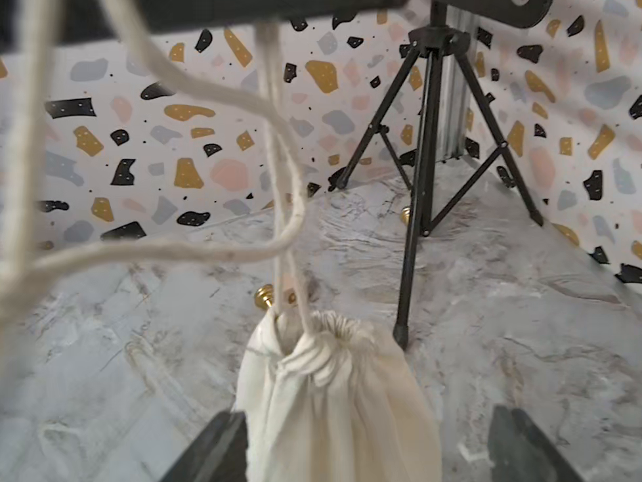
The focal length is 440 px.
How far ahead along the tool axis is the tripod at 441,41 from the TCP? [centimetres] 43.2
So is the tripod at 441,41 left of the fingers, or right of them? right
